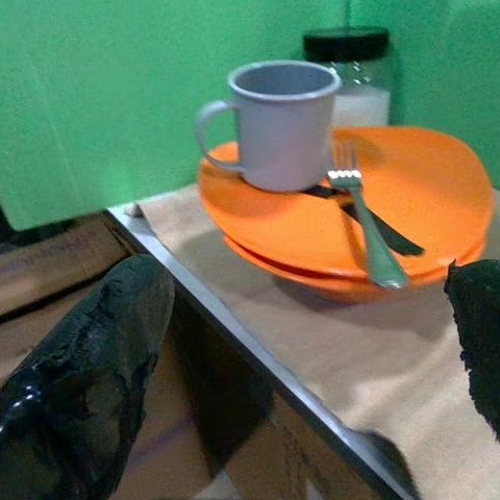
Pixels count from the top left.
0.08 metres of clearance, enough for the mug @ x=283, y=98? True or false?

false

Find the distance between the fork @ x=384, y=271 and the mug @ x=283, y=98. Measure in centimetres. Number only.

13.4

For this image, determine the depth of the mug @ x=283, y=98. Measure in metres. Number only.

0.276

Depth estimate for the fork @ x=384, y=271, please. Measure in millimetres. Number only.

220

